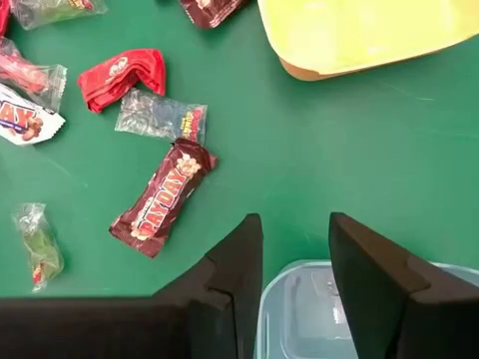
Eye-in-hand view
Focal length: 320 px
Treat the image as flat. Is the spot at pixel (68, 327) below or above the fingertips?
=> below
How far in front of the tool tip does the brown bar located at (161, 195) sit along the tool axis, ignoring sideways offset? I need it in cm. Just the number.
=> 12.8
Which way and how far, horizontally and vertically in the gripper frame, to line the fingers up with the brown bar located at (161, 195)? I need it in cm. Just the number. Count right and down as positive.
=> (-8.6, 4.2)
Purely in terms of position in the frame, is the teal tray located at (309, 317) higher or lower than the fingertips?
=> lower
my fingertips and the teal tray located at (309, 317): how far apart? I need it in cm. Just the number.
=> 17.3
